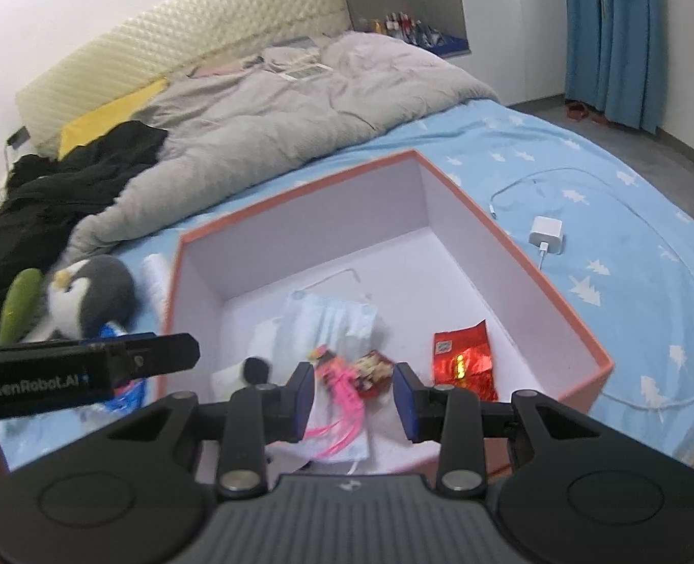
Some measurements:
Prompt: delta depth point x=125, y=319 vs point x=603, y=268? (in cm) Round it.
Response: Around 13 centimetres

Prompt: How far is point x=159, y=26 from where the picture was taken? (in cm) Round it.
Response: Around 135 centimetres

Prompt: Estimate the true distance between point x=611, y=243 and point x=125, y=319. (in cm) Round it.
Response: Around 69 centimetres

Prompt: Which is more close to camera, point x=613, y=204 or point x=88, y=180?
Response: Point x=613, y=204

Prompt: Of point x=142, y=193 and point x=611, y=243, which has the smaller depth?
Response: Point x=611, y=243

